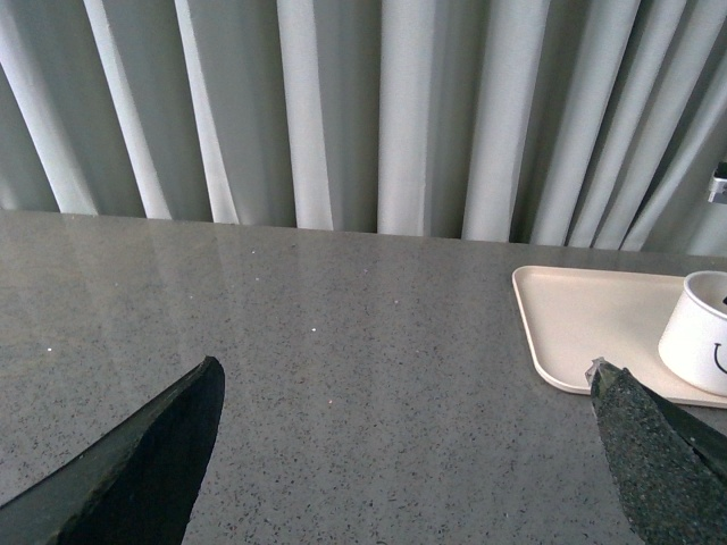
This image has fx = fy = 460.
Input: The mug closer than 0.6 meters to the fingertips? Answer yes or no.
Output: Yes.
